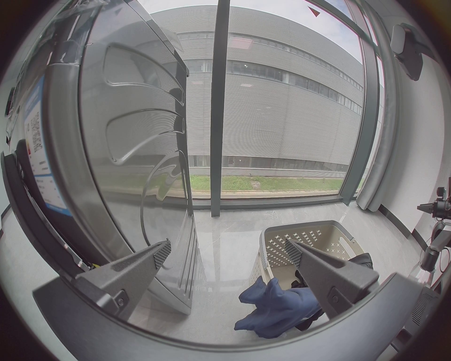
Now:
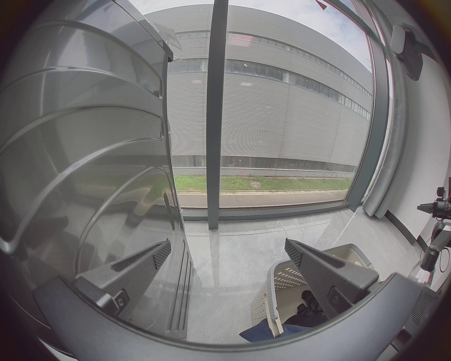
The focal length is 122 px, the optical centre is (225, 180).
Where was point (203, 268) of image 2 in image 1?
[206, 248]
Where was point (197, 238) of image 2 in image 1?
[201, 224]
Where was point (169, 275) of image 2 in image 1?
[182, 236]
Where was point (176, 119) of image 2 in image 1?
hidden
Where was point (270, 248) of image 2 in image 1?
hidden
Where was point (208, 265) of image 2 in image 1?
[211, 246]
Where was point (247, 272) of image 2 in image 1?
[245, 251]
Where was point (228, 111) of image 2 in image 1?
[229, 112]
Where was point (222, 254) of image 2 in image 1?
[223, 236]
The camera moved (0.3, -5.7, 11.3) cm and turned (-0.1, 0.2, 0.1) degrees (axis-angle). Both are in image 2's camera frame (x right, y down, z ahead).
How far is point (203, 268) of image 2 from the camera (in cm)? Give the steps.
Same point in image 1: (206, 248)
Lens distortion: too large to triangulate
Depth by eye ≈ 54.3 cm
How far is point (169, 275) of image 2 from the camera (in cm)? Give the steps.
Same point in image 1: (182, 236)
Lens distortion: too large to triangulate
Depth by eye ≈ 23.4 cm
